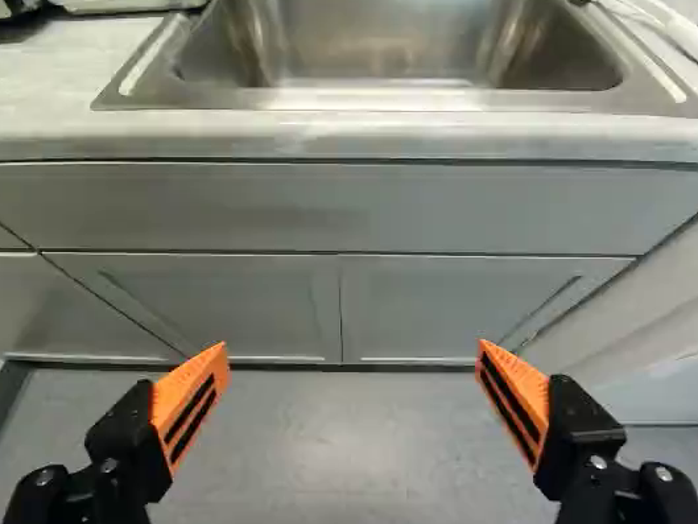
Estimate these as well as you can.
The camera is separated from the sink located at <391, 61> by 63.8 cm.
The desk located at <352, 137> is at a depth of 30.7 cm.
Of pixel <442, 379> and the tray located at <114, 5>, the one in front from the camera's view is the tray located at <114, 5>.
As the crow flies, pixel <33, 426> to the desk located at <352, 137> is 115.3 cm.
